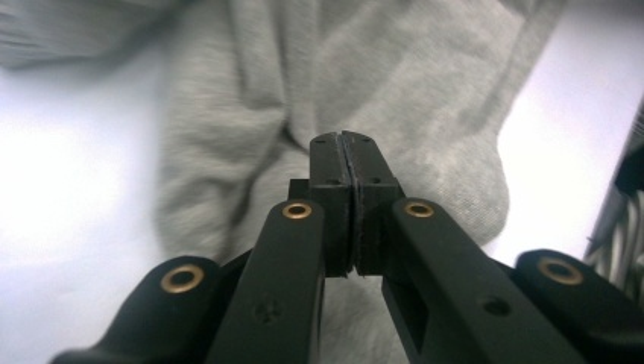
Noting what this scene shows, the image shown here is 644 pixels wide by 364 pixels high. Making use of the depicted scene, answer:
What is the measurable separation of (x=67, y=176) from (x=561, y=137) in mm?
234

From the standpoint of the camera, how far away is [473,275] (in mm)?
56

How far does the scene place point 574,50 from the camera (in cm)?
19.6

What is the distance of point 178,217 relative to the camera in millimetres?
118

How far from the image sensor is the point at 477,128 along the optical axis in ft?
0.525

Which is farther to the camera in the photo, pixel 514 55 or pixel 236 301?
pixel 514 55

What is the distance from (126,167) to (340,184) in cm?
10.0

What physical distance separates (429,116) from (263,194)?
0.280 feet

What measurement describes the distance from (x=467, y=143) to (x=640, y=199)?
10.0cm

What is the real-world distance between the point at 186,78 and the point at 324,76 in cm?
6.1

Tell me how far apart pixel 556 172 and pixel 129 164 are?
201 millimetres

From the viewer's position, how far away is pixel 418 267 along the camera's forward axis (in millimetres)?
62

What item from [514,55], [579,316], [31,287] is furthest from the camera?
[514,55]

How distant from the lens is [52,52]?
0.416 feet

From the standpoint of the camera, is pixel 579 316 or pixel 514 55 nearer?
pixel 579 316

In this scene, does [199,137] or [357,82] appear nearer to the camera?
[199,137]

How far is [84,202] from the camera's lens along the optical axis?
12.9 cm

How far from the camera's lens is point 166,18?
0.516 feet

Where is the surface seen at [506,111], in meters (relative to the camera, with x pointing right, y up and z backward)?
(0.098, 0.037, -0.172)

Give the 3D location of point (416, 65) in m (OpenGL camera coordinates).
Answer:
(0.048, 0.058, -0.164)

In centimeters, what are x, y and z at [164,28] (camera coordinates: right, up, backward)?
(-7.7, 7.6, -16.1)

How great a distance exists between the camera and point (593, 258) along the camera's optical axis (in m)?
0.154

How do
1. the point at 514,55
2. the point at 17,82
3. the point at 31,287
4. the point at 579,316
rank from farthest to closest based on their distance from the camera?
the point at 514,55, the point at 17,82, the point at 31,287, the point at 579,316
